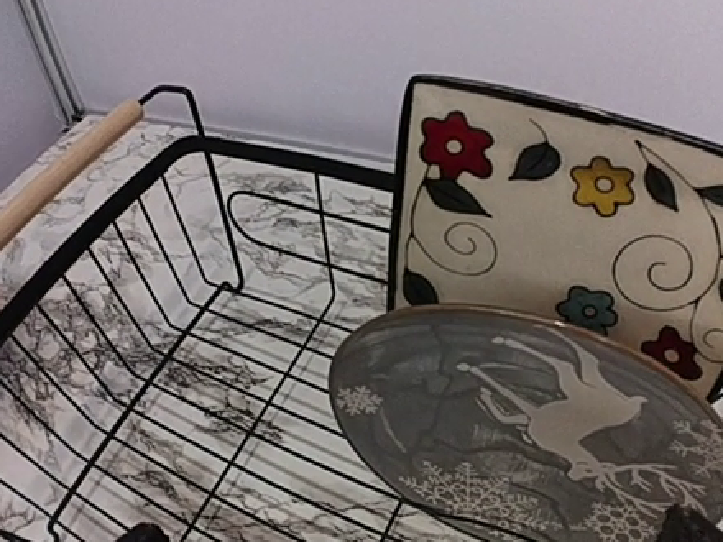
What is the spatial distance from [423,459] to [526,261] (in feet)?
0.423

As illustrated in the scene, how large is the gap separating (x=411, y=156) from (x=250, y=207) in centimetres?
30.8

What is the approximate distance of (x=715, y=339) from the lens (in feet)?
0.876

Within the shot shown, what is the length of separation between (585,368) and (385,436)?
135 millimetres

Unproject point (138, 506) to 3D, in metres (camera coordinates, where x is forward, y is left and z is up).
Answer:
(0.369, 0.165, -0.170)

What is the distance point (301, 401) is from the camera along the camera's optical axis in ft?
1.370

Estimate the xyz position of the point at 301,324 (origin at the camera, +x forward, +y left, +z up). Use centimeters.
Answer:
(46.7, 5.0, -4.4)

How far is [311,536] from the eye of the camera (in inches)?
13.65

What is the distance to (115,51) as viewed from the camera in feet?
2.267

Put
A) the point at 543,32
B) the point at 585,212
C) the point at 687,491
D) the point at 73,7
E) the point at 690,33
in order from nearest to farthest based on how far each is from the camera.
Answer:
the point at 687,491, the point at 585,212, the point at 690,33, the point at 543,32, the point at 73,7

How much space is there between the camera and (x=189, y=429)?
0.410 metres

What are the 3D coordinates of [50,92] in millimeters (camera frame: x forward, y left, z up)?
(782, 500, 281)

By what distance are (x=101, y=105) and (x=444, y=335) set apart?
0.765 meters

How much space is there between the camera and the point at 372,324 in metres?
0.240

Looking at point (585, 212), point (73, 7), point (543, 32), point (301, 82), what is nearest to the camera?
point (585, 212)

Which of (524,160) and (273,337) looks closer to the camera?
(524,160)

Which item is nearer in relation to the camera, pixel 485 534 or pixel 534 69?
pixel 485 534

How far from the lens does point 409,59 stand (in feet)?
1.718

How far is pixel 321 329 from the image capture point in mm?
461

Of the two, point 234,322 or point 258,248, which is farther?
point 258,248

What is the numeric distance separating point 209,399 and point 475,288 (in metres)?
0.227

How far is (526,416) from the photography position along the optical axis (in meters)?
0.258

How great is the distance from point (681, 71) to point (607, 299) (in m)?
0.253
